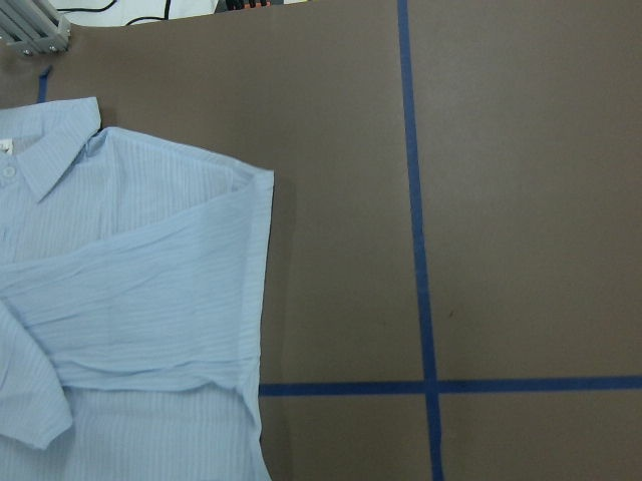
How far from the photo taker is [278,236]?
1.397 feet

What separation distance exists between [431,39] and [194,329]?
35.9 centimetres

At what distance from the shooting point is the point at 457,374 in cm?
36.6

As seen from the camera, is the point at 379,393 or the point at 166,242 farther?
the point at 166,242

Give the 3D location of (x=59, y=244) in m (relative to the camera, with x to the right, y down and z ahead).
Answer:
(-0.258, 0.005, 0.455)

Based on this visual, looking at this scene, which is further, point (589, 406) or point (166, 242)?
point (166, 242)

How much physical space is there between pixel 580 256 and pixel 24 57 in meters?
0.618

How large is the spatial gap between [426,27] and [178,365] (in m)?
0.400

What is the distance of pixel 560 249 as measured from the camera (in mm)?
382

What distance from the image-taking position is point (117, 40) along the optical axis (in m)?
0.522

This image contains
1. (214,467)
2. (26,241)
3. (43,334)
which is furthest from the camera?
(26,241)

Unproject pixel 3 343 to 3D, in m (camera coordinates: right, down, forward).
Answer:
(-0.288, 0.094, 0.418)

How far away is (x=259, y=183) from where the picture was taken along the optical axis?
0.429 meters

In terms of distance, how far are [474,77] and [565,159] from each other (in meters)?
0.114

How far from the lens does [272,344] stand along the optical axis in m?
0.397

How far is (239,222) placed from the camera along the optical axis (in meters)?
0.426

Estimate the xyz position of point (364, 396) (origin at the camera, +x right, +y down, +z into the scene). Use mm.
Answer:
(34, 126, 372)

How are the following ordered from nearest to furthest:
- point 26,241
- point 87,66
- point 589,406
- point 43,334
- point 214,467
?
1. point 589,406
2. point 214,467
3. point 43,334
4. point 26,241
5. point 87,66

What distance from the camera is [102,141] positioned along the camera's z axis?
19.00 inches

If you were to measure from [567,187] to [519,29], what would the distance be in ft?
0.554

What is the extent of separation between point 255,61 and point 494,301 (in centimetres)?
33.4

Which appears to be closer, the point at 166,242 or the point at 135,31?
the point at 166,242

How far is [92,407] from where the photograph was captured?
0.401 metres
